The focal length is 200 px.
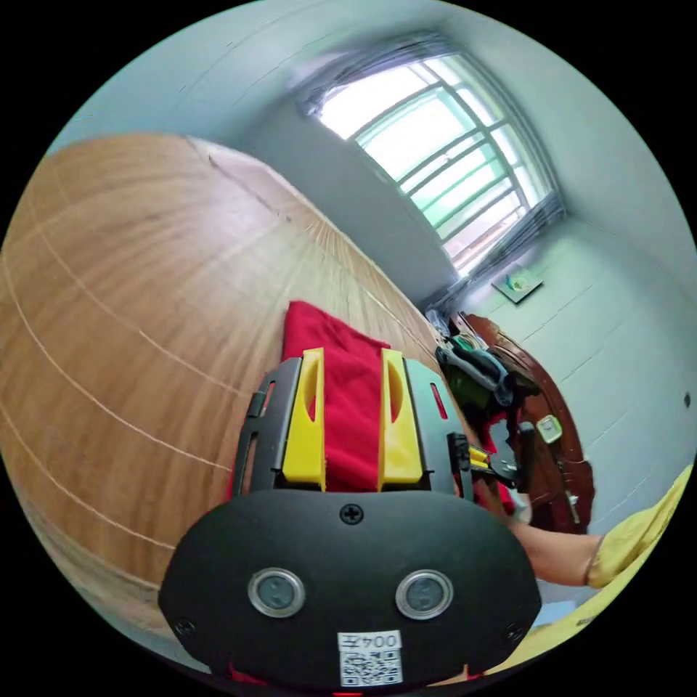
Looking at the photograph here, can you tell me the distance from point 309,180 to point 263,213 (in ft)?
5.855

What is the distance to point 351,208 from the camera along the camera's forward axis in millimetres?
1894

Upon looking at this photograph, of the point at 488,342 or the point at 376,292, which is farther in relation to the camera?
the point at 488,342

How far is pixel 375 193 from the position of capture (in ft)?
5.896

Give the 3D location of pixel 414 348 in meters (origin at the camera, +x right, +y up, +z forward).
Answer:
(0.276, 0.031, 0.869)

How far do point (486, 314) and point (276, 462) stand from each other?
9.201 ft

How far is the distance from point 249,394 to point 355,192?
2375mm

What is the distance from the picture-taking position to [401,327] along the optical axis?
2.990 feet

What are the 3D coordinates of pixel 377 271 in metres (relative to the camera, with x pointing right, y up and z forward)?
(0.192, 0.605, 1.417)

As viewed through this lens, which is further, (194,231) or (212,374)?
(194,231)

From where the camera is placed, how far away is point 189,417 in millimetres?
134

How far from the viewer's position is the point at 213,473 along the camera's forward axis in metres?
0.124

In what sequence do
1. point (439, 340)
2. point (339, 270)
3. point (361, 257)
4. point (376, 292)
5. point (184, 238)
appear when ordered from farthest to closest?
point (439, 340)
point (361, 257)
point (376, 292)
point (339, 270)
point (184, 238)

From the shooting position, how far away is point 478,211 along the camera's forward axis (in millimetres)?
1967

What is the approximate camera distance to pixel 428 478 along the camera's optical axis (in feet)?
0.197

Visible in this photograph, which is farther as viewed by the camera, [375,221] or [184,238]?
[375,221]

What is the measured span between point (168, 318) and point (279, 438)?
19.6cm

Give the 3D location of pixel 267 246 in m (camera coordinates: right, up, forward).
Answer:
(-0.189, 0.246, 0.407)

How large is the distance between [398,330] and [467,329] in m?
1.761

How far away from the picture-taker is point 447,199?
75.30 inches

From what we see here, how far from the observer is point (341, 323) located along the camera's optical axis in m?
0.397

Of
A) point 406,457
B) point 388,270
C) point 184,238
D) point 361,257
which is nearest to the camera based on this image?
point 406,457

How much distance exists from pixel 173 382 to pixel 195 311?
0.305ft
